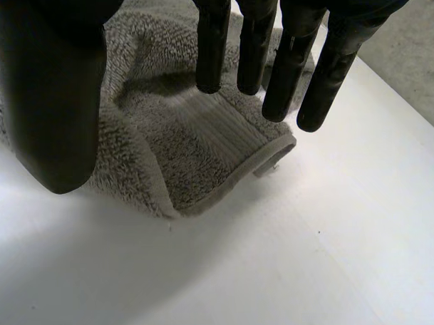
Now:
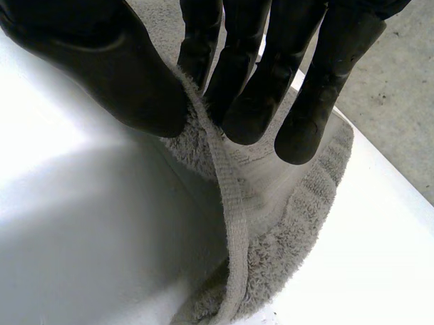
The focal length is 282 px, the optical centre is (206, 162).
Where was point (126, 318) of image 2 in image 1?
[218, 231]
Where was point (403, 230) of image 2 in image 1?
out of view
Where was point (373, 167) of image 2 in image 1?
[427, 143]
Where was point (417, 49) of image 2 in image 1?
out of view
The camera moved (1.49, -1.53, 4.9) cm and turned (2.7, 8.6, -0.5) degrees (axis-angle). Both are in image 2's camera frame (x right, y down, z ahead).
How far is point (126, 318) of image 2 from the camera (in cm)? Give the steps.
Match in image 1: (218, 231)
Lens distortion: small
Corrected for the turn = (218, 231) rotated by (-2.7, -8.6, 0.5) degrees = (175, 246)
Parallax in y = 246 − 318 = -72 px
Pixels from centre = 246 − 162 = 84 px
Depth = (focal length × move down − pixels from centre × move ahead) / parallax = (282 × (-1.53) − 84 × 4.9) / (-72) = (-431.46 − 411.6) / (-72) = -843.06 / (-72) = 11.7 cm
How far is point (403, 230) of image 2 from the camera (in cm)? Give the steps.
Match in image 1: out of view, so can't triangulate
Depth ≈ 36.4 cm
